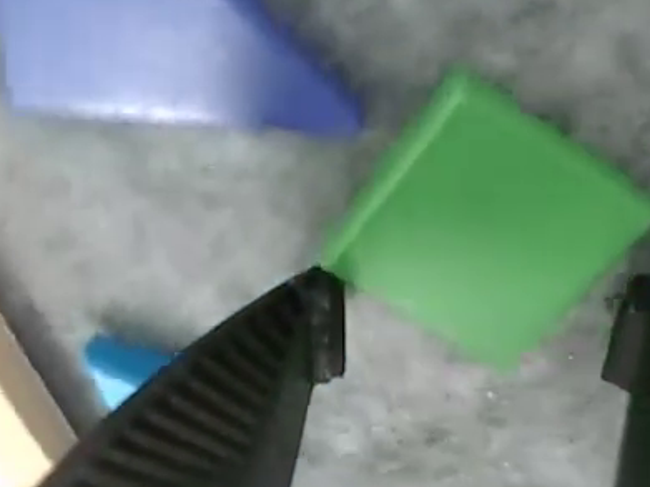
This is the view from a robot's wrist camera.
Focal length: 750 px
Input: The green square: how wide? Tell me briefly.
Output: Measured across, the green square comes to 3.7 cm.
Input: What's the z-distance of the green square from the camera? Answer in a sentence.
Output: The camera's distance to the green square comes out to 10.6 cm.
Input: depth from camera for the purple triangle
Answer in a sentence.
Output: Relative to the camera, the purple triangle sits at a depth of 9.4 cm.
